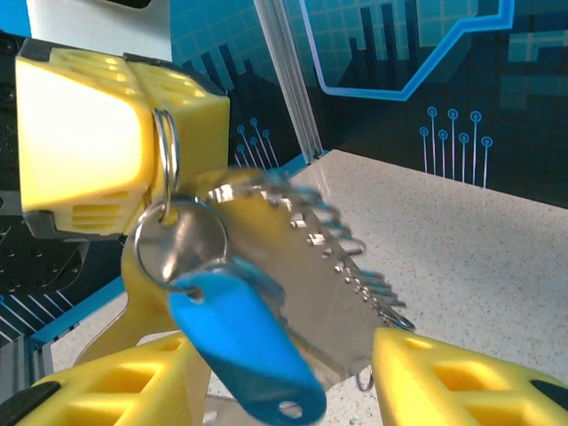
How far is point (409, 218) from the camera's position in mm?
573

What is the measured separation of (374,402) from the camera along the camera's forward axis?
1.204 feet

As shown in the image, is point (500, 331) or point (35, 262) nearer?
point (35, 262)

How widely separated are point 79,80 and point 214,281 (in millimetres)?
51

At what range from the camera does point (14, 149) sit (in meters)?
0.119

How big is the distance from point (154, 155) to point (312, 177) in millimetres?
714

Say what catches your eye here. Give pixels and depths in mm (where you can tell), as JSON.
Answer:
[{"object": "keyring", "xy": [167, 146]}, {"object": "key", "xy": [244, 341], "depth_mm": 79}, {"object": "chain", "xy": [342, 253]}]

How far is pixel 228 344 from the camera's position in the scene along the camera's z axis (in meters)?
0.079

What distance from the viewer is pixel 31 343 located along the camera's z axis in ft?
2.069

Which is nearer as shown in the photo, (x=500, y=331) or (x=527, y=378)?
(x=527, y=378)

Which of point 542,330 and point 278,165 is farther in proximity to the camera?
point 278,165

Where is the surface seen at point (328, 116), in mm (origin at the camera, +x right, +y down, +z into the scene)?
(100, -229, 795)

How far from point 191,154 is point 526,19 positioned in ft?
1.652

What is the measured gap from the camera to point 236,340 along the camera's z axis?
78 millimetres

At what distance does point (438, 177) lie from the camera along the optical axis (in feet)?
2.080

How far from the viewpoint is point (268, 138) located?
827mm

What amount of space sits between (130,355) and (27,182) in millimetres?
44

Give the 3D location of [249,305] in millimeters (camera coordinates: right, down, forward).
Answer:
(-8, 20, 80)
